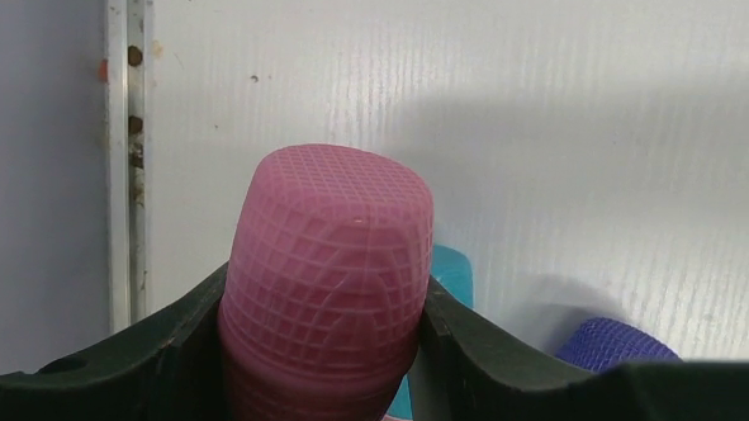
Operator: To get my fingers lined up with the pink microphone at (331,263), which way and how far do I move sideways, in cm? Leave out the unit. Use signs: + is right.
Robot: 0.3
Operator: distance from camera to the pink microphone at (331,263), in cm? Leave out the unit.
Robot: 9.2
